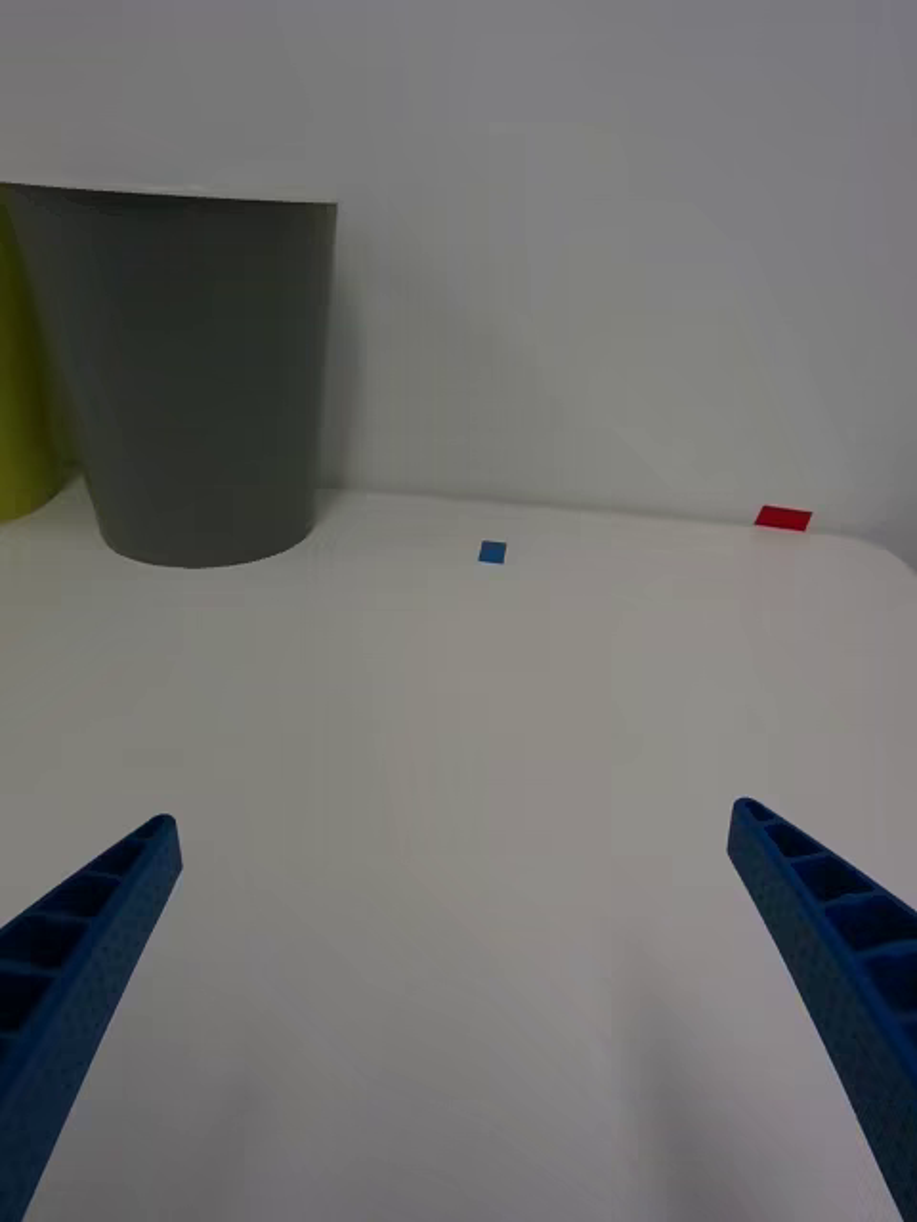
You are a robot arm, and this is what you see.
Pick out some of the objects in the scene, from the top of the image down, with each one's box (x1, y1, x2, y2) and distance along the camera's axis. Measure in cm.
1. gray bucket: [8, 187, 336, 567], 43.1 cm
2. red square: [755, 506, 812, 531], 65.0 cm
3. blue square: [480, 540, 506, 565], 57.0 cm

